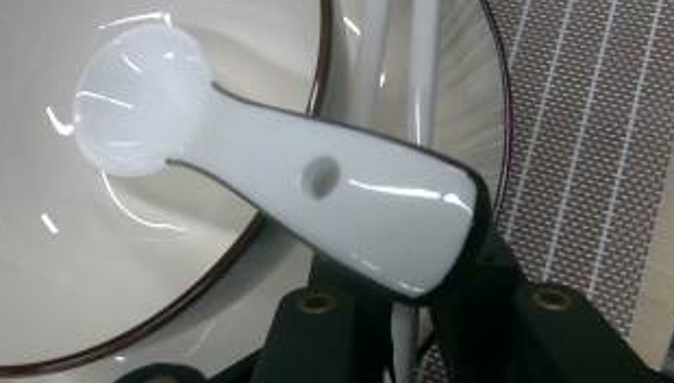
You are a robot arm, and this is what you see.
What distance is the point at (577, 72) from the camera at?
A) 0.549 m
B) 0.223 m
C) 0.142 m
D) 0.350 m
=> C
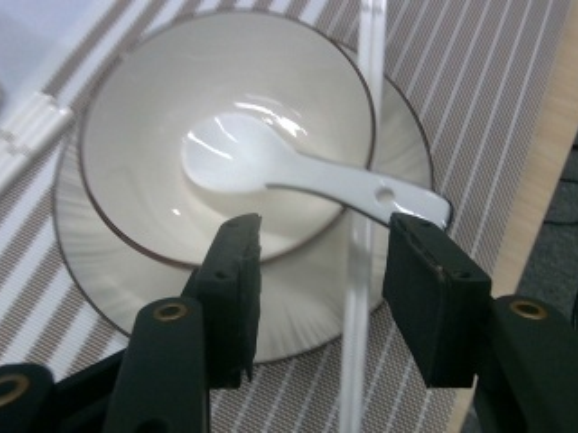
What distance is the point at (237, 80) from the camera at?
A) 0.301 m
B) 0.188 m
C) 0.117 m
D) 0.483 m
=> B
